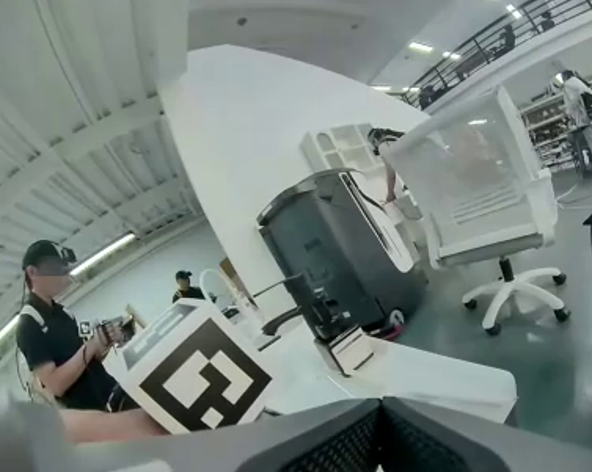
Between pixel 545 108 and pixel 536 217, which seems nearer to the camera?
pixel 536 217

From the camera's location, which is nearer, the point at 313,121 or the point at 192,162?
the point at 192,162

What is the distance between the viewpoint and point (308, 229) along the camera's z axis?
1327mm

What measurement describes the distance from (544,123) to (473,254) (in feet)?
16.013

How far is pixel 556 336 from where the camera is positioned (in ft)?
1.389

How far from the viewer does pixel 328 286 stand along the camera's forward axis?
1325 mm

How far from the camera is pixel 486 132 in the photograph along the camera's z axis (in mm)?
540

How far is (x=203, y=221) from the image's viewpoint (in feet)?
15.989

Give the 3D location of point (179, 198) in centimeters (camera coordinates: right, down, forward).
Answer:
(-193.4, -64.6, 408.7)

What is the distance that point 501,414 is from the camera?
0.383ft

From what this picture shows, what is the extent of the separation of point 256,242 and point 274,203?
37.5cm

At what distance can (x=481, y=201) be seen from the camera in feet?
2.138

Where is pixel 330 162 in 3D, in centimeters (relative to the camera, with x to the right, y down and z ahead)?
(36.4, -85.3, 273.2)

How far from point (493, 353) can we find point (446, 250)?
17.47 inches

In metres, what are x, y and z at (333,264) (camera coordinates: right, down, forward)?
(0.198, 0.150, 1.273)

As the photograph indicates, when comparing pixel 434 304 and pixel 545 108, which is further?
pixel 545 108

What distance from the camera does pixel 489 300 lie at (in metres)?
0.889

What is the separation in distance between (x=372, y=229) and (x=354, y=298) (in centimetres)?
43.7

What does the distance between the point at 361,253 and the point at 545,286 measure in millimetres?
988

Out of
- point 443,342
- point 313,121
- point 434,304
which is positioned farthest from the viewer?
point 313,121

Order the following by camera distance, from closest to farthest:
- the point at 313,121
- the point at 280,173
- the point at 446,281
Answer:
the point at 446,281
the point at 280,173
the point at 313,121

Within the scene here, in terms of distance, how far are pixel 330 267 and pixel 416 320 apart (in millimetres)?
592

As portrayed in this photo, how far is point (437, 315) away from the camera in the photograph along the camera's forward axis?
1067 mm
